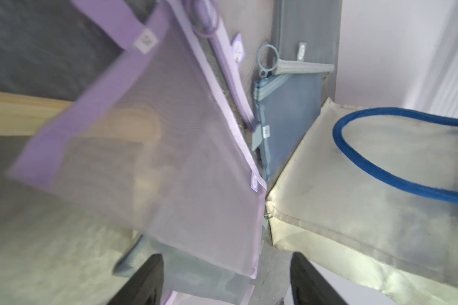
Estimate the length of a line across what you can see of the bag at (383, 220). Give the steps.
True size ≈ 26.2 cm
Opposite edges: (368, 286), (409, 117)
Apparent size = sqrt((409 - 368)^2 + (286 - 117)^2) = 174 px
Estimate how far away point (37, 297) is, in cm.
9.9
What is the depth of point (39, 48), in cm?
7.7
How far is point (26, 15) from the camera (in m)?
0.072
